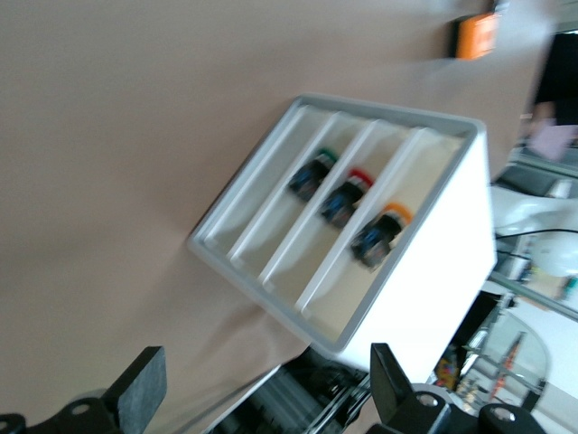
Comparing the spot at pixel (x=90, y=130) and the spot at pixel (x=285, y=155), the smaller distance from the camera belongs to the spot at pixel (x=90, y=130).
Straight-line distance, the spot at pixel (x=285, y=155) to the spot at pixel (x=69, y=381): seventeen inches.
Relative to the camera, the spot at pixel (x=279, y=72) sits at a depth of twenty inches.
